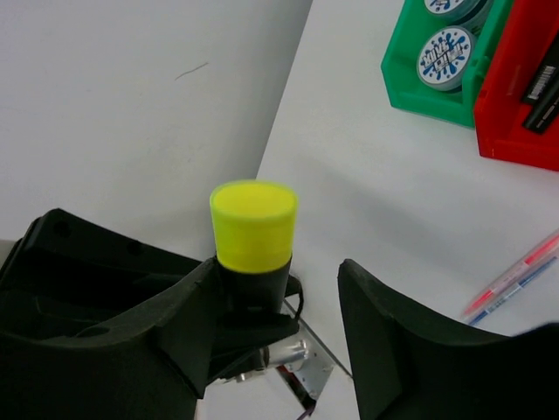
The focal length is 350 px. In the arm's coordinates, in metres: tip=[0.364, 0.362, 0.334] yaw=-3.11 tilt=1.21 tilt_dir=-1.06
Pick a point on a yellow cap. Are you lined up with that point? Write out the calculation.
Yellow cap: pixel (253, 212)
Spot straight below the gripper: (530, 257)
Offset right in the image: about 0.037 m, ignoring height (the point only appears left of the landing spot because of the viewpoint)
Offset up in the image: about 0.016 m
Image right, in the arm's axes = (cos(yaw), sin(yaw)) = (cos(-3.11), sin(-3.11)) = (-1.000, -0.032)
Image up, in the arm's axes = (-sin(yaw), cos(yaw)) = (0.032, -1.000)
Move = offset right * image right + offset up * image up = 0.037 * (-1.000, -0.032) + 0.016 * (0.032, -1.000) = (-0.036, -0.017) m
New position = tip + move = (0.364, 0.362) + (-0.036, -0.017) = (0.328, 0.345) m
Distance to move = sqrt((-0.036)^2 + (-0.017)^2) = 0.040 m
Lined up (within 0.02 m)? 0.040 >= 0.02, so no
